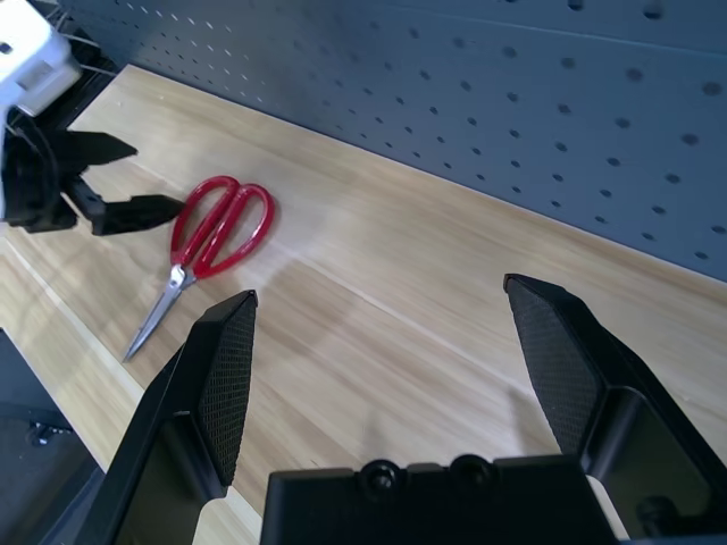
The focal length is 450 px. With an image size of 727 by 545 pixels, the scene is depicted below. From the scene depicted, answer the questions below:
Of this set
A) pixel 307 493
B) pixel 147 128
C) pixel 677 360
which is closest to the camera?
pixel 307 493

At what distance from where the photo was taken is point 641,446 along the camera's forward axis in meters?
0.08

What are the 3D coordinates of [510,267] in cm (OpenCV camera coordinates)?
(9.1, -0.3, 26.6)

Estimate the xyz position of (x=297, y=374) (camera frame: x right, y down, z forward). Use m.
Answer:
(-0.038, 0.064, 0.279)

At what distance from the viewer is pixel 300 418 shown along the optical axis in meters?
0.27

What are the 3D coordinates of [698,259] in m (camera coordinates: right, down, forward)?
(0.173, -0.006, 0.225)

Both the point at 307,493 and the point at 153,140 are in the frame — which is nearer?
the point at 307,493

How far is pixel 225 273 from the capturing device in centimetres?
33.2

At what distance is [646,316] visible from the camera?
22.8cm

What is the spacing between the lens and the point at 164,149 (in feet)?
1.37

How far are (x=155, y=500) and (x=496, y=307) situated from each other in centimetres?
21.8

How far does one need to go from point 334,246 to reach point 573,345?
235 millimetres

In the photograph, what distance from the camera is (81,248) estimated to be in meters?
0.39

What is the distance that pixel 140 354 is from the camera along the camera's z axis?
1.054ft

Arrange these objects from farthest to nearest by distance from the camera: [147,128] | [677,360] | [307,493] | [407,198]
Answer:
[147,128]
[407,198]
[677,360]
[307,493]

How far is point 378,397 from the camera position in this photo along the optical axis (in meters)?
0.26

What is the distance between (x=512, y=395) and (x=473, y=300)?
0.192ft

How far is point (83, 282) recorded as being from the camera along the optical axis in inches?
14.49

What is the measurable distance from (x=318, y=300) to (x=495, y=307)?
11.3 cm

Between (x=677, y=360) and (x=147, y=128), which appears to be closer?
(x=677, y=360)

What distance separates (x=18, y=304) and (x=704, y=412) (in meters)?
0.48

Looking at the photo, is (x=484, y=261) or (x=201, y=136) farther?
(x=201, y=136)

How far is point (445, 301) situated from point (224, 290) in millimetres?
160
